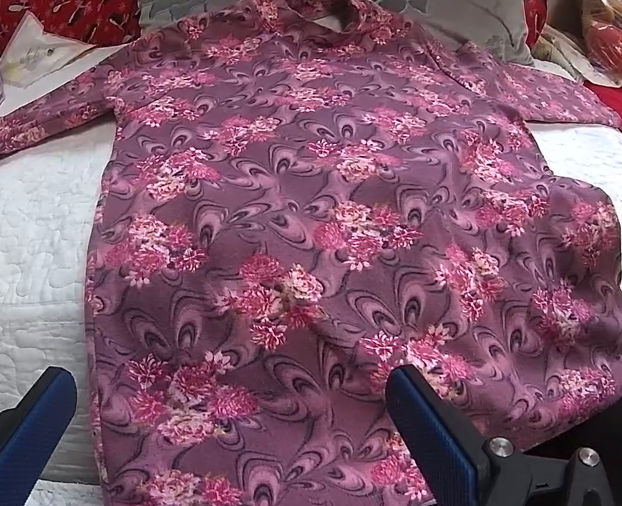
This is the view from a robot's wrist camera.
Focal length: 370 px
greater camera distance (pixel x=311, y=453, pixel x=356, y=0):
pixel x=356, y=0
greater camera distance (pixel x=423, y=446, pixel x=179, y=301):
pixel x=179, y=301
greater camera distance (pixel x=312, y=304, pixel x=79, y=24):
pixel x=79, y=24
